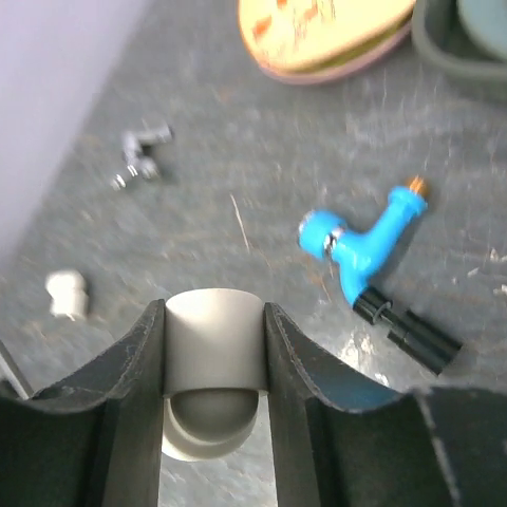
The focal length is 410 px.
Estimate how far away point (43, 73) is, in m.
0.637
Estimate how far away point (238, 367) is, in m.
0.120
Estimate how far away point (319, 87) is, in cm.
40.8
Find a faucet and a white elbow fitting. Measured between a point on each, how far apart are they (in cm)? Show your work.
Faucet: pixel (326, 237), depth ≈ 32.0 cm
White elbow fitting: pixel (213, 364), depth ≈ 11.9 cm
Difference across the image ≈ 9.4 cm
Depth difference = 32.0 − 11.9 = 20.1 cm
Straight-line distance = √(difference across the image² + depth difference²) = √(9.4² + 20.1²) = 22.2 cm
